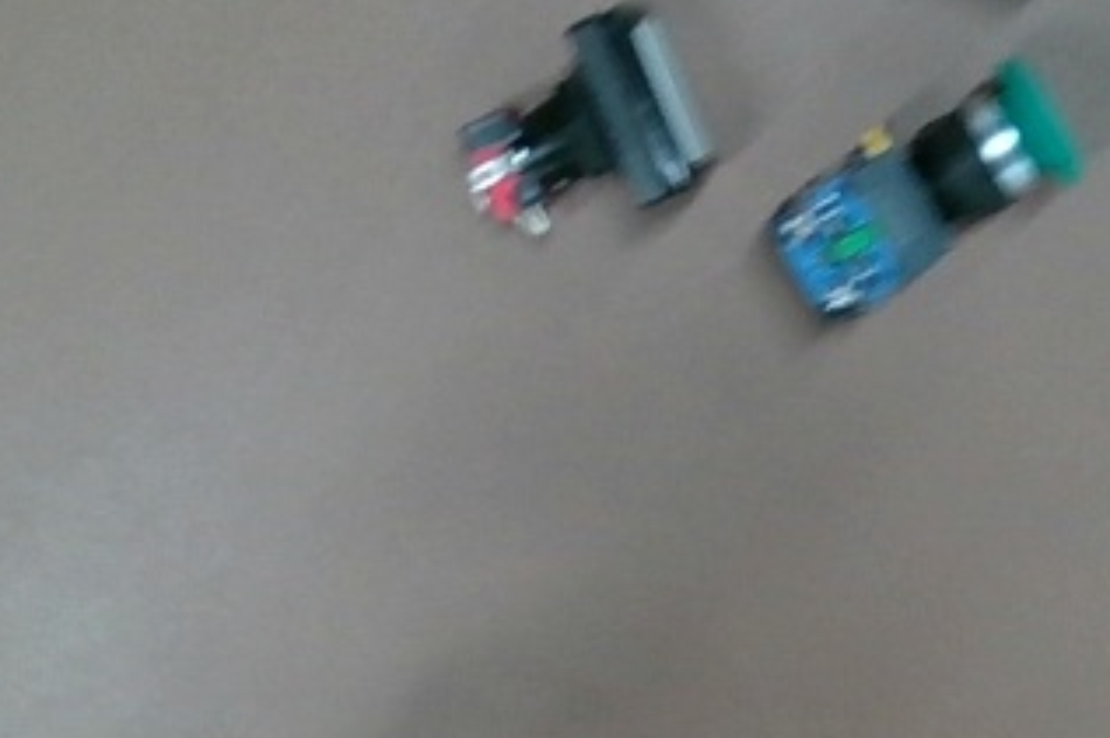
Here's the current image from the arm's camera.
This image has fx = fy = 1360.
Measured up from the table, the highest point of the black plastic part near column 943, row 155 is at 2.6 centimeters.
